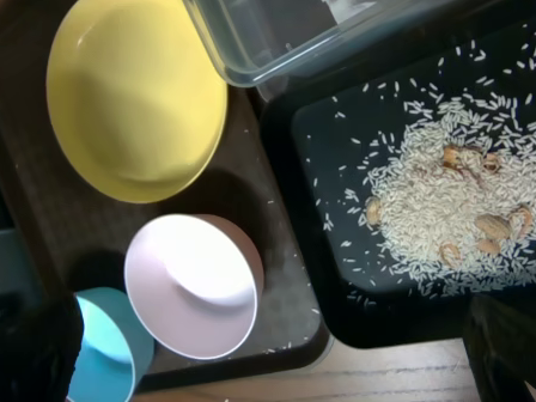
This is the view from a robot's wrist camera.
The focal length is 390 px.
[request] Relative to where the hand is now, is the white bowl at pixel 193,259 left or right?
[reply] Left.
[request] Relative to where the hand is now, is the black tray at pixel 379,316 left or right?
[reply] Right.
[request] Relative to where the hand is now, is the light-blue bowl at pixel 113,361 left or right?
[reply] Left.
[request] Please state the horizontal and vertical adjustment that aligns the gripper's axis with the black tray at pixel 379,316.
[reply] 8.6 cm right and 14.6 cm down.
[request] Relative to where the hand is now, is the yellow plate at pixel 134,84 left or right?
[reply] Left.
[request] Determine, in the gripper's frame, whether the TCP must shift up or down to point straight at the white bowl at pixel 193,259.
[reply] Down.
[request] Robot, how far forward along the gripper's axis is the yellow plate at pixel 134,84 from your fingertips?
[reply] 27.5 cm.
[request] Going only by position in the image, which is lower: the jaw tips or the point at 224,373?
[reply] The point at 224,373.
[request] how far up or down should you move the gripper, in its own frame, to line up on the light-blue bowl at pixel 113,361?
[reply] 26.9 cm down.
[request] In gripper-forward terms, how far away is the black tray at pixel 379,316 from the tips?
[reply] 15.9 cm.
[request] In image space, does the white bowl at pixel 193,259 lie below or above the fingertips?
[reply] Above.
